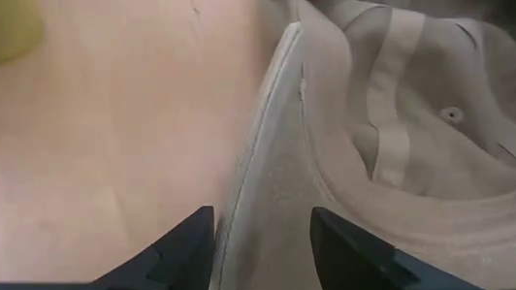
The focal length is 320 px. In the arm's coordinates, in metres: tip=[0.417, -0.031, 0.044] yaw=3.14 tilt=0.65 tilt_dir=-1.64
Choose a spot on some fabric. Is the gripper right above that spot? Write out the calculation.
Fabric: at (397, 139)
Going straight down, the gripper lands at: (256, 231)
Gap right in the image: about 0.070 m
Gap up in the image: about 0.045 m
Image right, in the arm's axes = (cos(yaw), sin(yaw)) = (cos(3.14), sin(3.14)) = (-1.000, 0.002)
Image up, in the arm's axes = (-sin(yaw), cos(yaw)) = (-0.002, -1.000)
Move = gap right * image right + gap up * image up = 0.070 * (-1.000, 0.002) + 0.045 * (-0.002, -1.000) = (-0.070, -0.045) m
Goal = tip + move = (0.417, -0.031) + (-0.070, -0.045) = (0.347, -0.076) m
Length of the move = sqrt((-0.070)^2 + (-0.045)^2) = 0.083 m
Lined up (within 0.02 m)? 0.083 >= 0.02, so no
